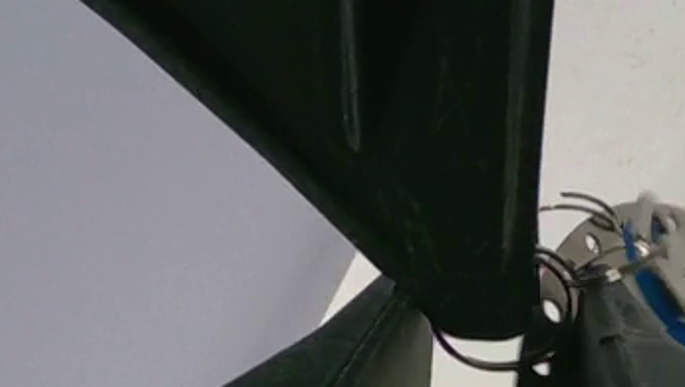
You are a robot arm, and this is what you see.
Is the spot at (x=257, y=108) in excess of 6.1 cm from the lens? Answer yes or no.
Yes

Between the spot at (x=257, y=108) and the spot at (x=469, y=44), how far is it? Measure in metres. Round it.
I'd say 0.03 m.

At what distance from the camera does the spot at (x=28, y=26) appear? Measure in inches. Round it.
About 27 in.

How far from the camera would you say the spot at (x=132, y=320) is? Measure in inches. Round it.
The depth is 29 in.

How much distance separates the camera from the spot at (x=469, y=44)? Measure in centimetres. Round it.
It's roughly 10 cm from the lens.

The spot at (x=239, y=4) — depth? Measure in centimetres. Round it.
Depth: 11 cm.

